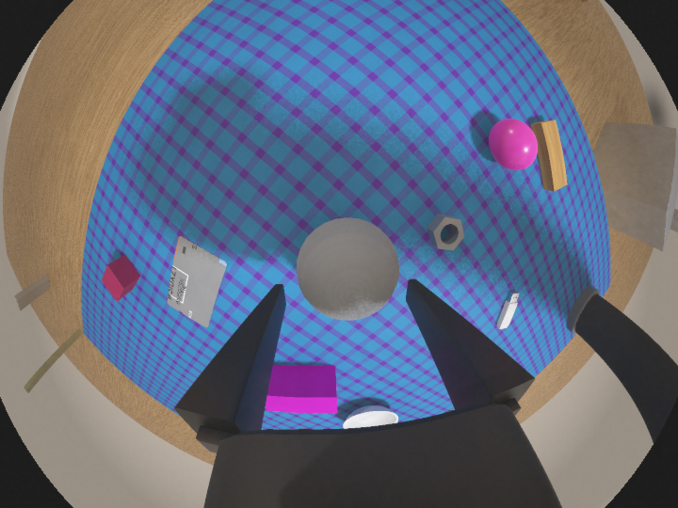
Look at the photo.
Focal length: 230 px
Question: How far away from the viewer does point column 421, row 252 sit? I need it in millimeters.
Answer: About 183 mm.

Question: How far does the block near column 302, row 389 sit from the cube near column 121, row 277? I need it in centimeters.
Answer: About 22 cm.

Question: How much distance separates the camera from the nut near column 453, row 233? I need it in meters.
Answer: About 0.17 m.

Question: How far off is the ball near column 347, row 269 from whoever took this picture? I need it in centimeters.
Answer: About 12 cm.

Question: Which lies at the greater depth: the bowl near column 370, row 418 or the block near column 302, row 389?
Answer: The bowl.

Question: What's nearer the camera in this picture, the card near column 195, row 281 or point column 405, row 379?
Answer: The card near column 195, row 281.

